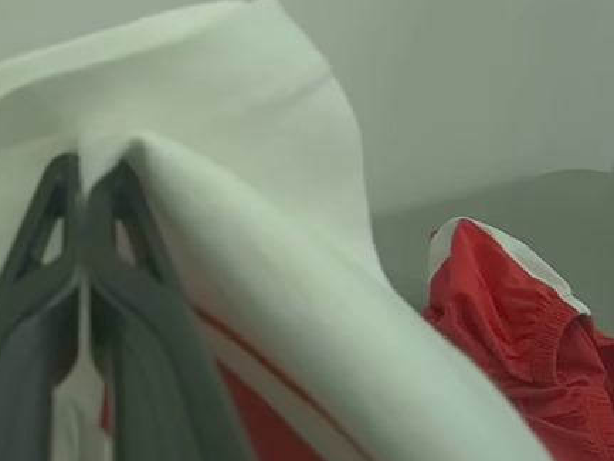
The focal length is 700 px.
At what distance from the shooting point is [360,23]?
0.808 metres

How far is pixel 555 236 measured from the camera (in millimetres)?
1021

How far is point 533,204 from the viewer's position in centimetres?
114.9

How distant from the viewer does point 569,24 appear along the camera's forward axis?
1.254 meters

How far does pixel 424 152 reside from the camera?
1.058m

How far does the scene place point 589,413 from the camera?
54.9 centimetres

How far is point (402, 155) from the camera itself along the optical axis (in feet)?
3.325
